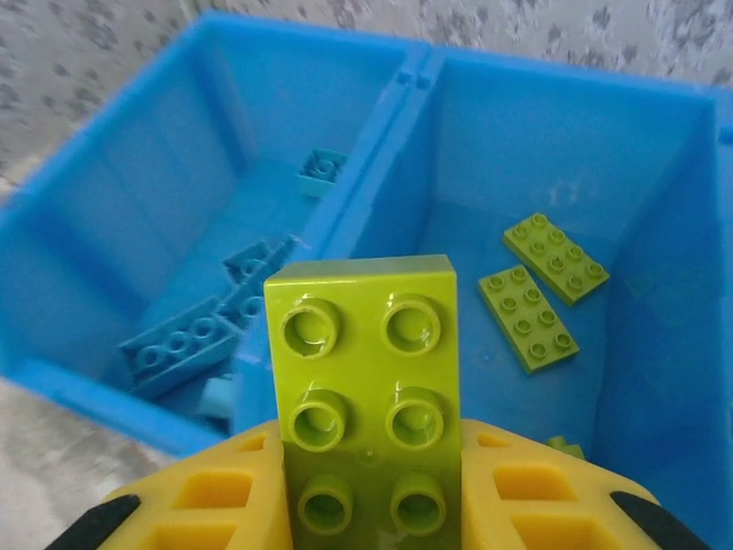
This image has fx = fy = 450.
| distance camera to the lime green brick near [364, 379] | 7.3 centimeters |
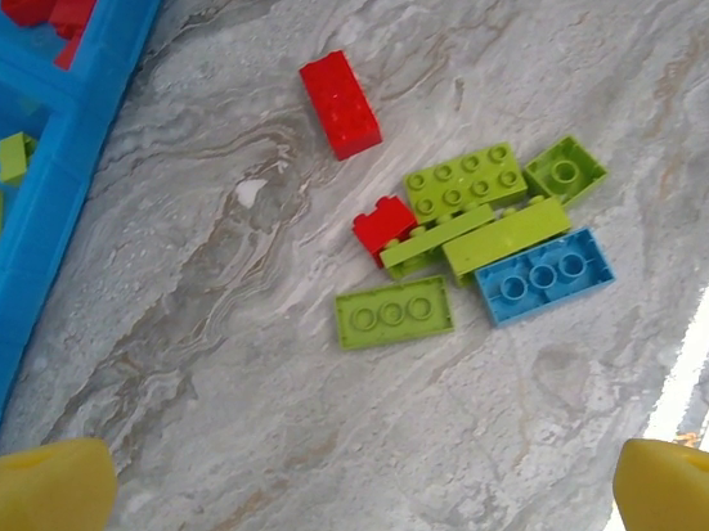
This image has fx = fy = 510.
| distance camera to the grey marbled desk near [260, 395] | 29.6 centimeters |
